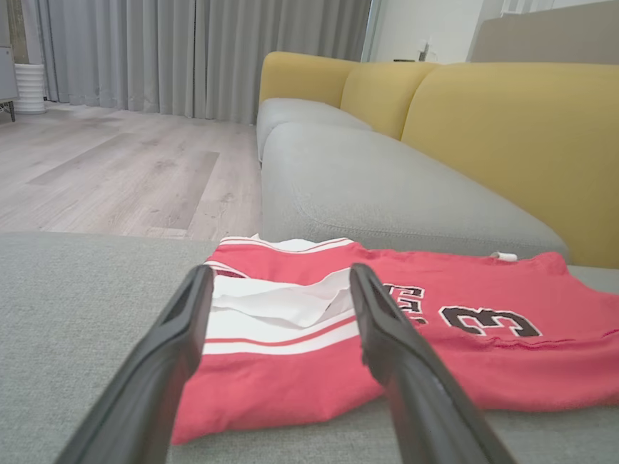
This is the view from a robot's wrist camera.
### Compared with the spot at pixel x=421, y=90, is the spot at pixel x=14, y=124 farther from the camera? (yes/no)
Yes

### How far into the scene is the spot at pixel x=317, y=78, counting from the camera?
2.62 m

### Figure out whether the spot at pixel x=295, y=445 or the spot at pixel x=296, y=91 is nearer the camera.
The spot at pixel x=295, y=445

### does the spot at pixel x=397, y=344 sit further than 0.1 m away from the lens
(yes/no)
No

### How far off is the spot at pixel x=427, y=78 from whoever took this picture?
1.51 m

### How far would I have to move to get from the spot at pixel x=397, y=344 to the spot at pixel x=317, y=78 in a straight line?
2.79 m

